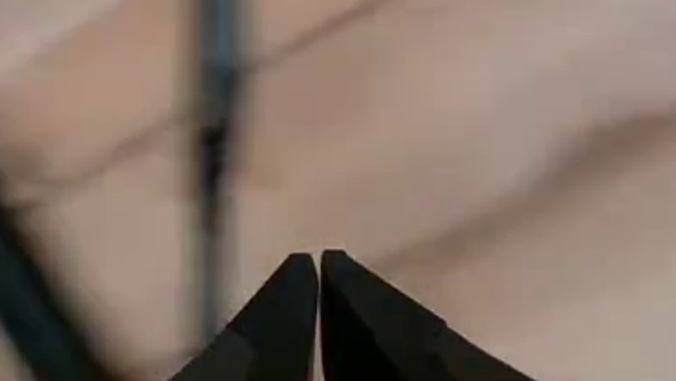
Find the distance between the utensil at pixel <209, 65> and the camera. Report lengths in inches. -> 8.0in
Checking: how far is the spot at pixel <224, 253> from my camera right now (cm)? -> 21.4cm
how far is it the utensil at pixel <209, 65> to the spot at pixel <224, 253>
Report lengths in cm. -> 6.8cm
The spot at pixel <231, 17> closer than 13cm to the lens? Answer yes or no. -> No
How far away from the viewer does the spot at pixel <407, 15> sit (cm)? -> 20.0cm
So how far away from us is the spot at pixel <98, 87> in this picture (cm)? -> 20.4cm
